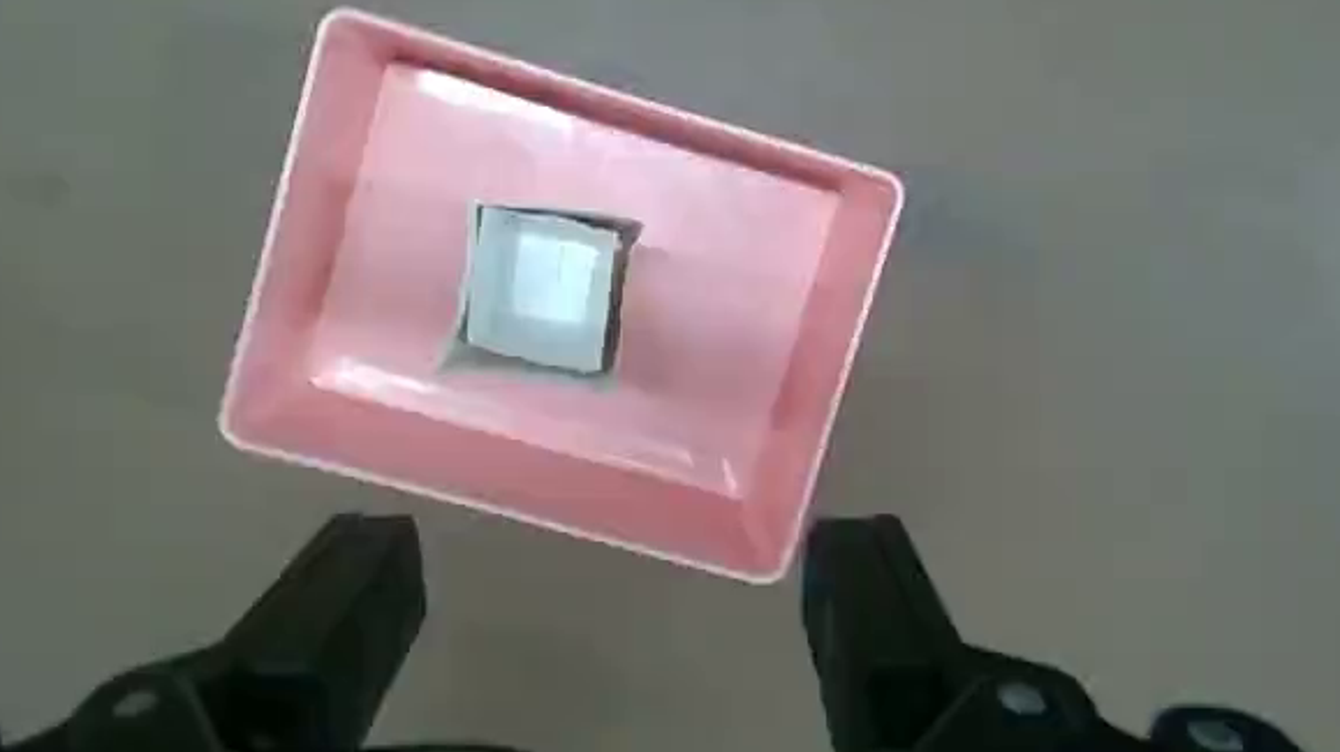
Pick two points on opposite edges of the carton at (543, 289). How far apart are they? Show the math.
Real span: about 7.6 cm
Edge pixels: (531, 363), (557, 210)
Span in the image = sqrt((557 - 531)^2 + (363 - 210)^2) = 155 px
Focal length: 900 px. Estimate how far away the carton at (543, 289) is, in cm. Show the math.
Distance = focal length * real span / span in the image = 900 * 7.6 / 155 = 44.1 cm
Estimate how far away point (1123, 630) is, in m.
0.622
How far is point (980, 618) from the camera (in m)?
0.617
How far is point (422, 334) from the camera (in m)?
0.576
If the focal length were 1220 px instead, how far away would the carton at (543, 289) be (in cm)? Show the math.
Distance = focal length * real span / span in the image = 1220 * 7.6 / 155 = 59.8 cm
